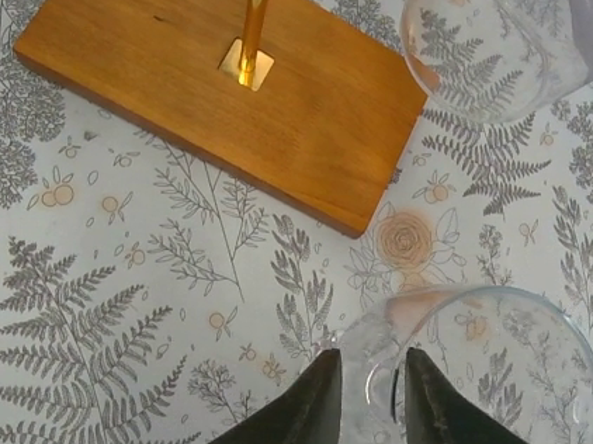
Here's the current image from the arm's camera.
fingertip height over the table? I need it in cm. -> 18.5 cm.
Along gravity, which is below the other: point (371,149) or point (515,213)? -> Point (515,213).
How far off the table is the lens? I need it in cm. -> 32.9 cm.
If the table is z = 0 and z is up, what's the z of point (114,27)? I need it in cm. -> 2.0 cm.
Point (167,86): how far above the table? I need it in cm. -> 2.0 cm.
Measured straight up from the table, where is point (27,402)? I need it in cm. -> 0.0 cm.
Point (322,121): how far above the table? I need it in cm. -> 2.0 cm.
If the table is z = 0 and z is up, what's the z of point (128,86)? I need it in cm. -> 2.0 cm.
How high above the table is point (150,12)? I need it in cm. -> 2.0 cm.
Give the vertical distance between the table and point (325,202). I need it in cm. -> 2.0 cm.
